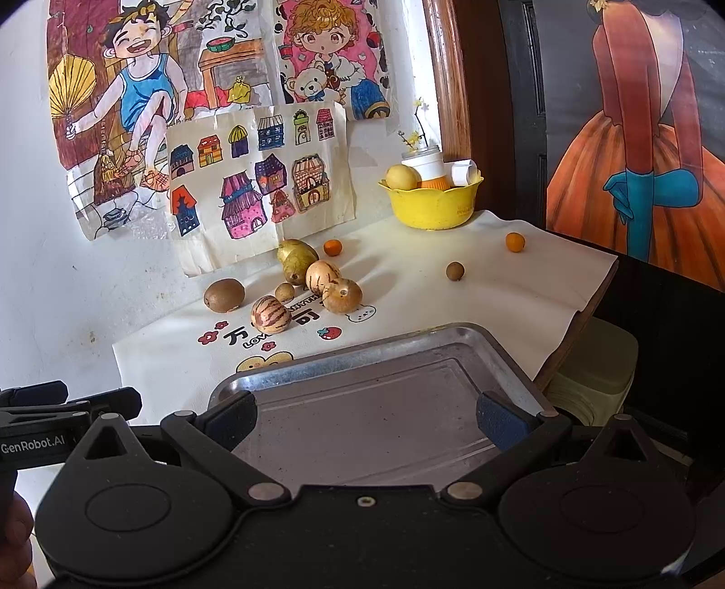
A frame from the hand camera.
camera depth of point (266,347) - 40.8 cm
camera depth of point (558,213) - 75.4 cm
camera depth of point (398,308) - 44.1 cm
